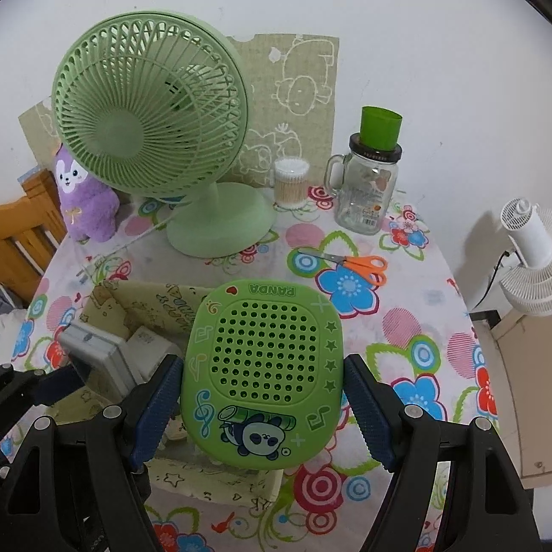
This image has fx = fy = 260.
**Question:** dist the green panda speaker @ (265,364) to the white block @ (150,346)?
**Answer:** ~0.177 metres.

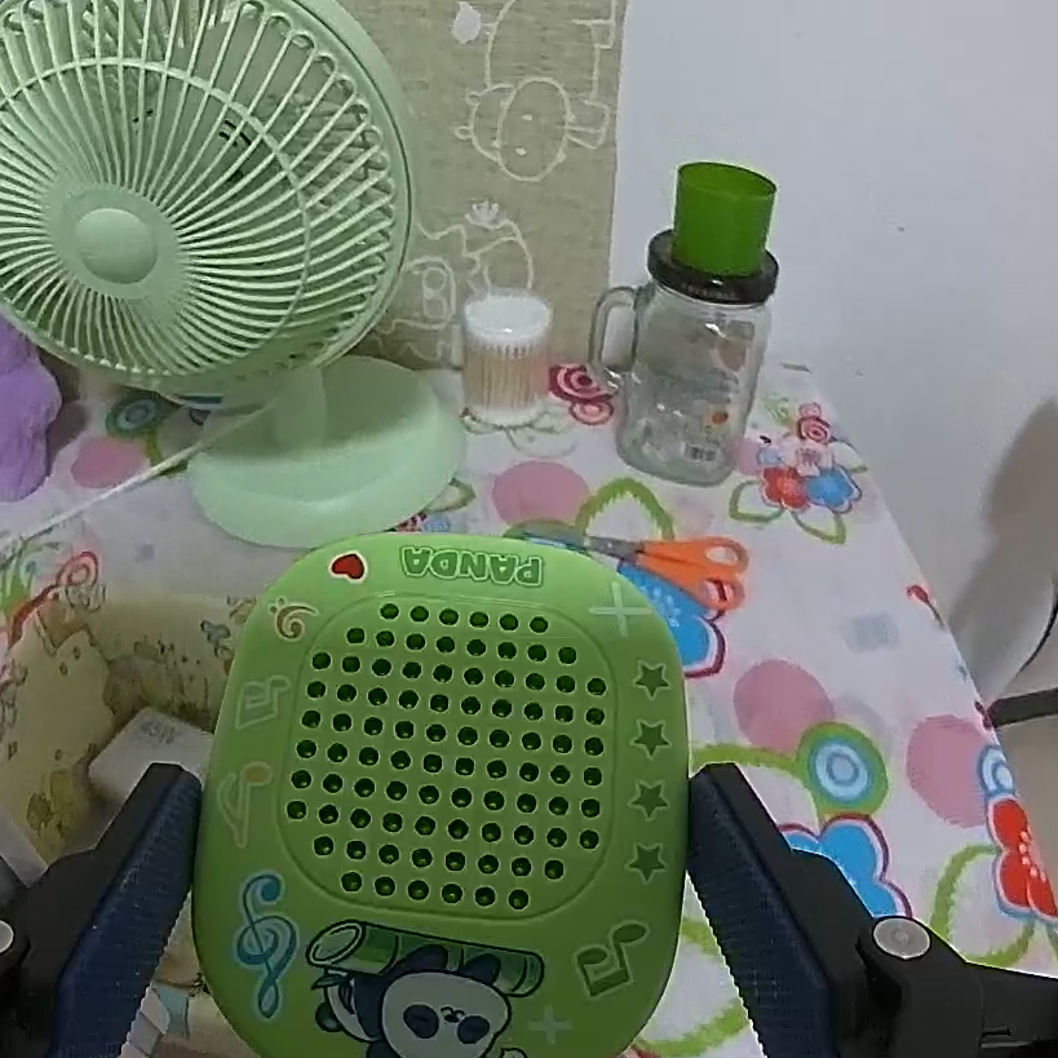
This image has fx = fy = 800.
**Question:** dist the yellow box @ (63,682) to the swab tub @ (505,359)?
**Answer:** ~0.315 metres.

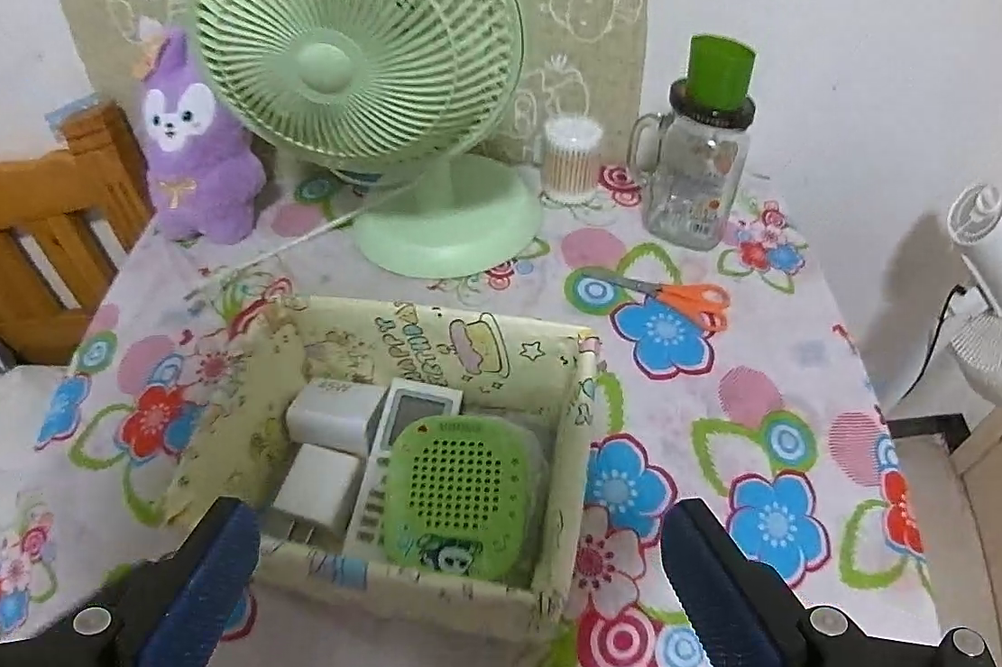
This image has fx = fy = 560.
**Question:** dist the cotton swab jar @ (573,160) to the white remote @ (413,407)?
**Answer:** ~0.286 metres.

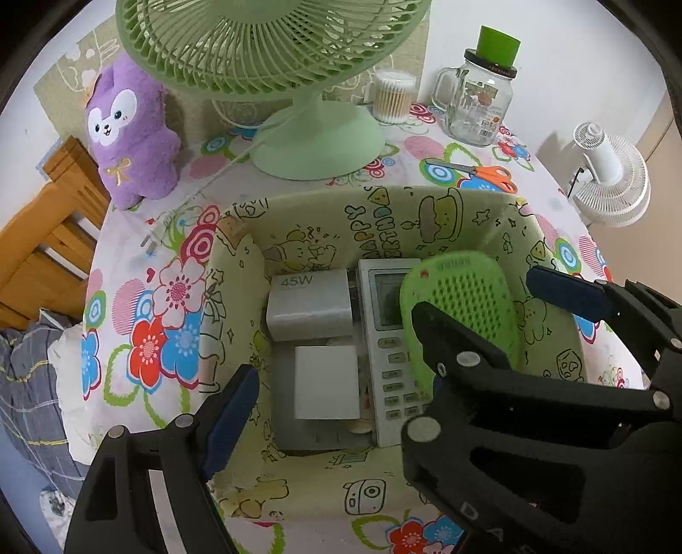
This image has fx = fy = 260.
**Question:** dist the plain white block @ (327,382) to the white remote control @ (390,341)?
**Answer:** ~0.045 metres.

